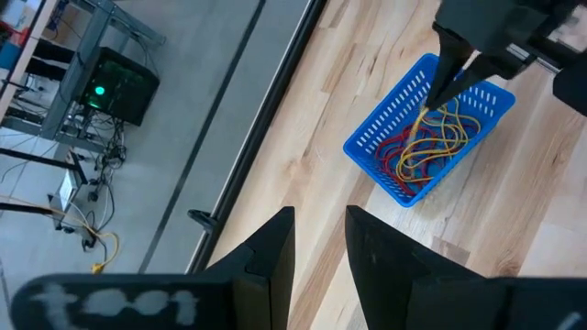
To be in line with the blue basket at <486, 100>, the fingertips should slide 19.6 cm to the right.
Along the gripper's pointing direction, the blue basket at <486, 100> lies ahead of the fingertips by 22.9 cm.
